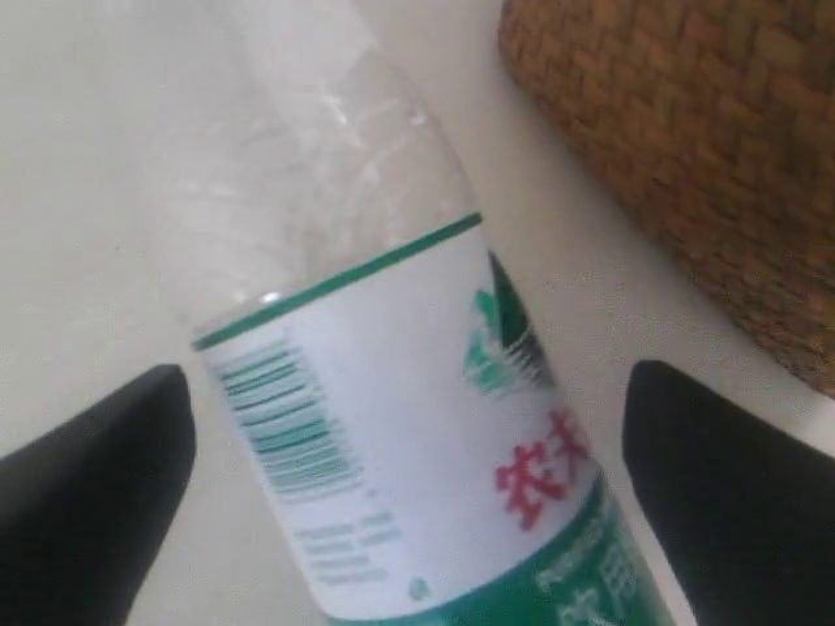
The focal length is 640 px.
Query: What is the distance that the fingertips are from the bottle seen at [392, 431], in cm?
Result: 3.1 cm.
